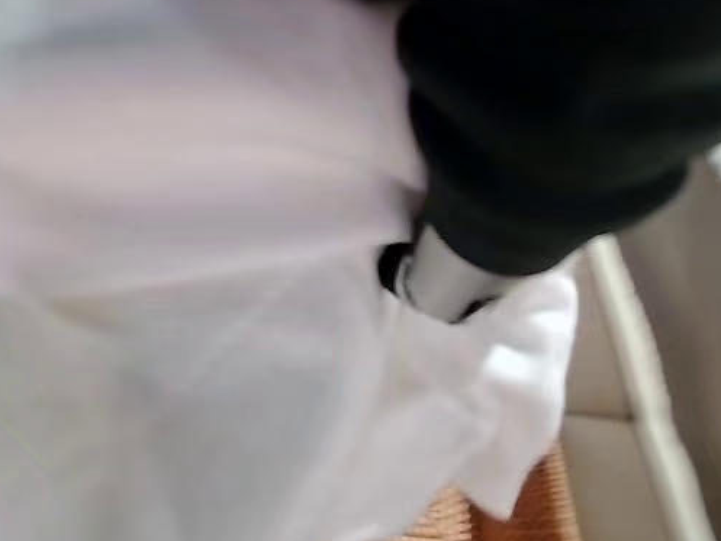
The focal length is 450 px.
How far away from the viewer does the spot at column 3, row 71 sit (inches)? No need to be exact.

Somewhere near 3 inches.

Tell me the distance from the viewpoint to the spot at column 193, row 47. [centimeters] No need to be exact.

Estimated at 8 centimeters.

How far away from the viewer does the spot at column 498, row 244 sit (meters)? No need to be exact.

0.08 meters, roughly.

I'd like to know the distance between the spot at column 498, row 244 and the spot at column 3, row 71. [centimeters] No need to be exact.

~9 centimeters

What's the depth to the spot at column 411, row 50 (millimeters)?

I'd estimate 71 millimeters.

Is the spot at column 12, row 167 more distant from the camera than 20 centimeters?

nope

